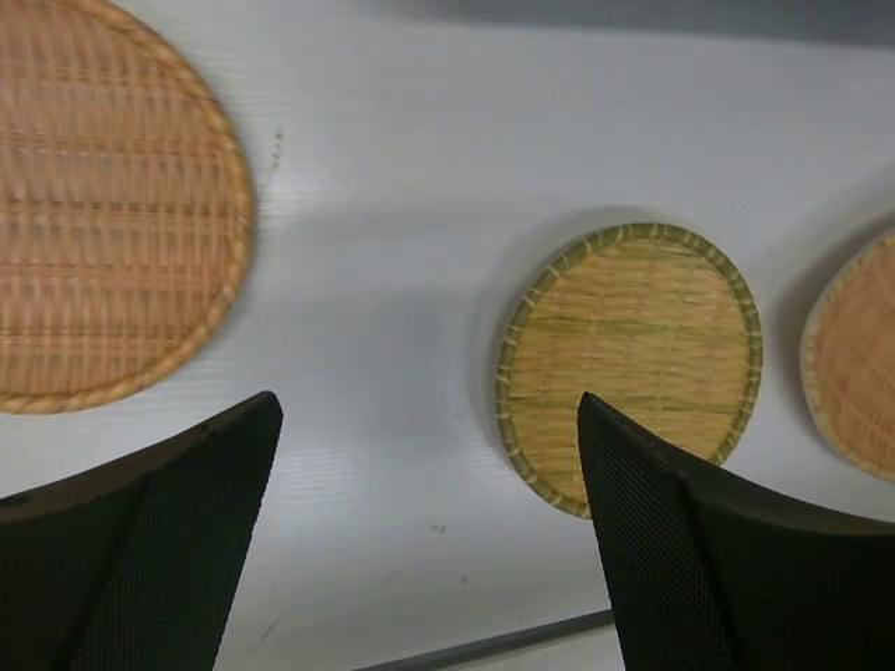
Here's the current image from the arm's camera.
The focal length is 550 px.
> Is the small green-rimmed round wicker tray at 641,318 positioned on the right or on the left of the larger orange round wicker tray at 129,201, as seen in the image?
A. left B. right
B.
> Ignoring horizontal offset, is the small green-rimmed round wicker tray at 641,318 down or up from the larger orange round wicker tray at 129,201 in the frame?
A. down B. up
A.
